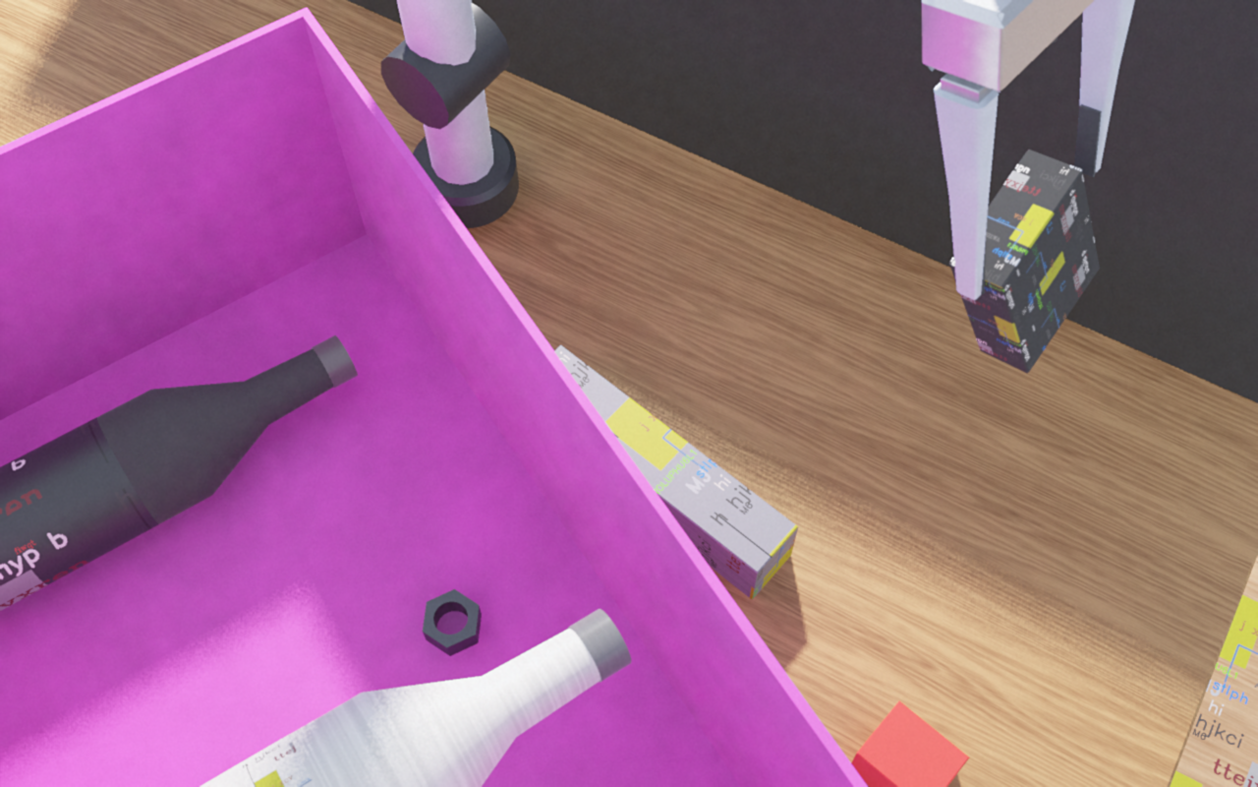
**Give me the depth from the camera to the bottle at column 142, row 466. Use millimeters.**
838 millimeters

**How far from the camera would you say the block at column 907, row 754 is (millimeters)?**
791 millimeters

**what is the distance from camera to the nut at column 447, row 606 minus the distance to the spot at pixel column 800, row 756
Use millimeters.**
202 millimeters

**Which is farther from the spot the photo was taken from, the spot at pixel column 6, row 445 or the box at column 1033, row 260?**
the spot at pixel column 6, row 445

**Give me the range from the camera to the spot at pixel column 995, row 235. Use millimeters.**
648 millimeters

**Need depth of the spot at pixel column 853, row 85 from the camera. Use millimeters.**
1090 millimeters

